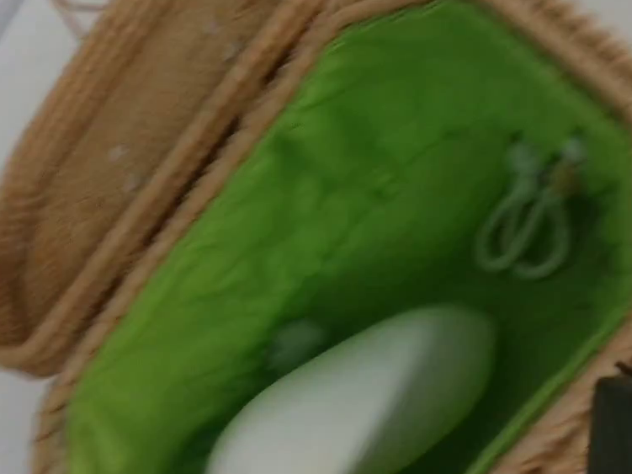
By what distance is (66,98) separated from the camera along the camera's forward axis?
418 mm

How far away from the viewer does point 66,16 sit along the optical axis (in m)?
0.506

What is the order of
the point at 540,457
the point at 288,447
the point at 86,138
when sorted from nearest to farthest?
the point at 540,457
the point at 288,447
the point at 86,138

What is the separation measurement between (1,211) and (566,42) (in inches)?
11.84

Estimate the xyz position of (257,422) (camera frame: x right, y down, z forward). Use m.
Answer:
(-0.021, 0.069, 0.289)

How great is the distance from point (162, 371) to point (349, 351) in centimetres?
7.8

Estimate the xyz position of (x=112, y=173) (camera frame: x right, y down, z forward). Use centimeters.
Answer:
(-10.1, -3.2, 39.6)

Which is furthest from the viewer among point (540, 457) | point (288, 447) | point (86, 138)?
point (86, 138)

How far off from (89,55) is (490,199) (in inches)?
9.10

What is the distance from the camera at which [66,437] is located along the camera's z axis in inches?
11.54

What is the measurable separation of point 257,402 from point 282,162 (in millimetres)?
95

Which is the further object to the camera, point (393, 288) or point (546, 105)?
point (393, 288)

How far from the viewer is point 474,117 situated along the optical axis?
0.281 m

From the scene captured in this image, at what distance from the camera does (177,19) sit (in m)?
0.397

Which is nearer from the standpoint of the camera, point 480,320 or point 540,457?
point 540,457

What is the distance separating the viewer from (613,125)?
0.203 meters

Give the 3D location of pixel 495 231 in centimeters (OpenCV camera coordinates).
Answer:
(7.6, -0.2, 31.8)

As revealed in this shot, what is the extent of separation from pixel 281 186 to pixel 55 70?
270mm

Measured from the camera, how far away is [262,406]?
29.6 centimetres

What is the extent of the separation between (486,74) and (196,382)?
177 millimetres

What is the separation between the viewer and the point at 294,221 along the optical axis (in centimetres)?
31.2

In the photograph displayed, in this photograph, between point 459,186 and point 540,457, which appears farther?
point 459,186

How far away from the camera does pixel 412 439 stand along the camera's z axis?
28.1 centimetres
